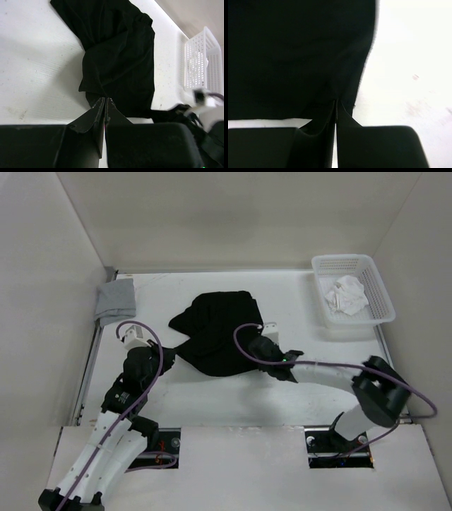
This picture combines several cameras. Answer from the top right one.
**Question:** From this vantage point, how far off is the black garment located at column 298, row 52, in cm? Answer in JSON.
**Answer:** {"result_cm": 16.0}

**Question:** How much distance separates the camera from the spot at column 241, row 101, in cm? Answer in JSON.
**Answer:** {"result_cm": 16.3}

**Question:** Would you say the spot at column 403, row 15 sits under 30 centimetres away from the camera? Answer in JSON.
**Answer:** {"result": true}

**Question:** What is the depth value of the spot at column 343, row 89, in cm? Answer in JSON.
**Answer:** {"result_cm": 16.8}

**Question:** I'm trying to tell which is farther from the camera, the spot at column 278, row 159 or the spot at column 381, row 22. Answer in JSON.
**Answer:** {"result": "spot at column 381, row 22"}

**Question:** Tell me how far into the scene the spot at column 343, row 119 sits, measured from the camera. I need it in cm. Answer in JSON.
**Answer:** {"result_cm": 9.1}

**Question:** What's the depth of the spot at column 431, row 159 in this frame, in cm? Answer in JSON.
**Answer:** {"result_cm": 19.6}

